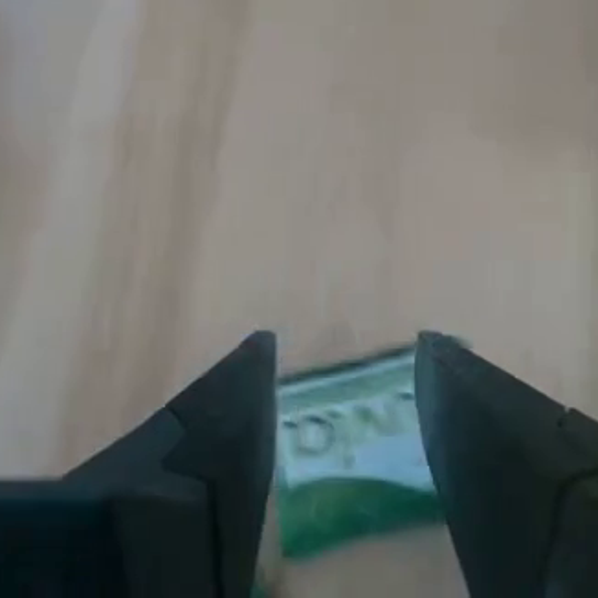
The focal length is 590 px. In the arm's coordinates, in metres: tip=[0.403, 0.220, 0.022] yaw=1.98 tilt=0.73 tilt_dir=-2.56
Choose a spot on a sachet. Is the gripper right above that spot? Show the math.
Sachet: at (351, 437)
Where the gripper would land: (359, 388)
Gap right in the image ≈ -0.002 m
Gap up in the image ≈ -0.010 m
Image right, in the arm's axes = (cos(yaw), sin(yaw)) = (cos(1.98), sin(1.98)) = (-0.398, 0.917)
Image up, in the arm's axes = (-sin(yaw), cos(yaw)) = (-0.917, -0.398)
Move = gap right × image right + gap up × image up = -0.002 × (-0.398, 0.917) + (-0.010) × (-0.917, -0.398) = (0.010, 0.002) m
Target = tip + move = (0.403, 0.220) + (0.010, 0.002) = (0.413, 0.222) m
Distance to move = √(0.010² + 0.002²) = 0.010 m
Lined up (within 0.02 m)? 0.010 < 0.02, so yes
